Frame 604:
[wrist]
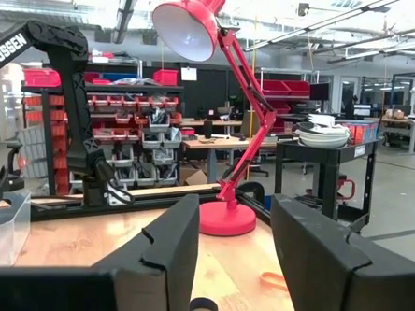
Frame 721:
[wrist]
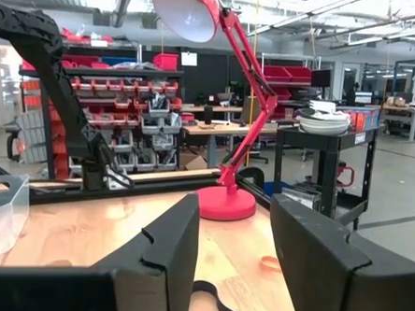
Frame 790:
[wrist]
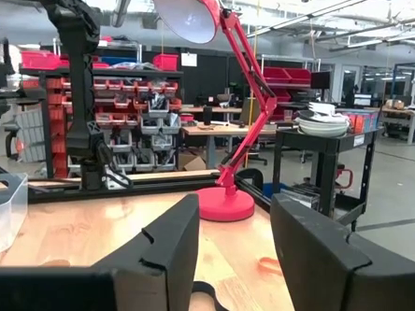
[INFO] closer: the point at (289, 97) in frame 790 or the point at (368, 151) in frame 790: point at (368, 151) in frame 790
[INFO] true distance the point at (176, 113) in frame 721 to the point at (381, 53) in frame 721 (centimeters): 507
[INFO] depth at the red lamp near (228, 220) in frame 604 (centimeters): 63
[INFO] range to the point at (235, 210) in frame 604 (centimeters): 68
